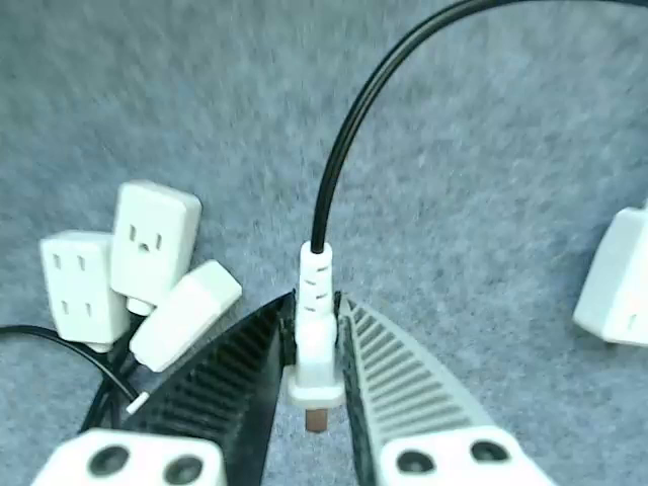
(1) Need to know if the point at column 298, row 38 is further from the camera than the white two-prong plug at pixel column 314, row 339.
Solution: yes
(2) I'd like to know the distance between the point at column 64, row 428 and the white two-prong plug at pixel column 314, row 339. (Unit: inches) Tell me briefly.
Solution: approx 7.7 inches
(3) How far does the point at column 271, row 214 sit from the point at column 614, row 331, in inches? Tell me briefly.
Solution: 5.8 inches or so.
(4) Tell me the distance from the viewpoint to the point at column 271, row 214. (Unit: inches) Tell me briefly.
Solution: Its depth is about 8.1 inches.
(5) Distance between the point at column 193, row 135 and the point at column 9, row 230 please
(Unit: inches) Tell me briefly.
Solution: Around 4.1 inches, point to point.
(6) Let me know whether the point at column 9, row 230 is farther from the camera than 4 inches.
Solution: yes
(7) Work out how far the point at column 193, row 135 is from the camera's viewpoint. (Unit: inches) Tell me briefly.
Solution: Looks like 7.9 inches.
